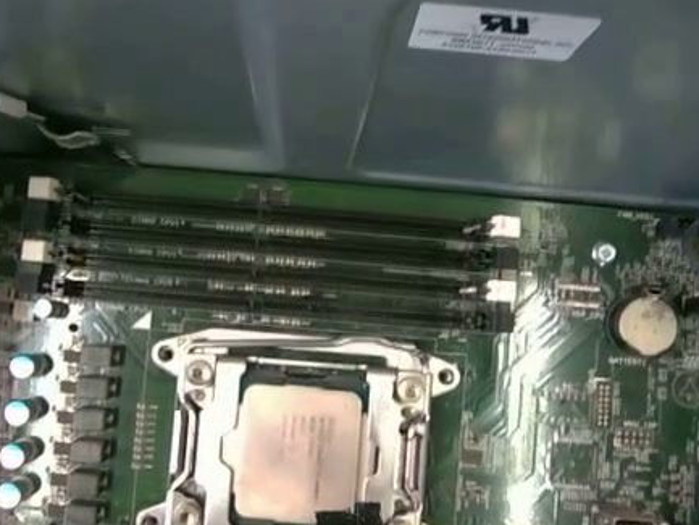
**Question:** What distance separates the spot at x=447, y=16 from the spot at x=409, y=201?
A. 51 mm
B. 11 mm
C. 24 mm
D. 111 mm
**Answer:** D

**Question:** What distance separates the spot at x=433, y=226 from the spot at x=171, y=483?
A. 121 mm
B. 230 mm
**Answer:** A

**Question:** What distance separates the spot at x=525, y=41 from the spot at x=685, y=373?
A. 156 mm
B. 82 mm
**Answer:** A

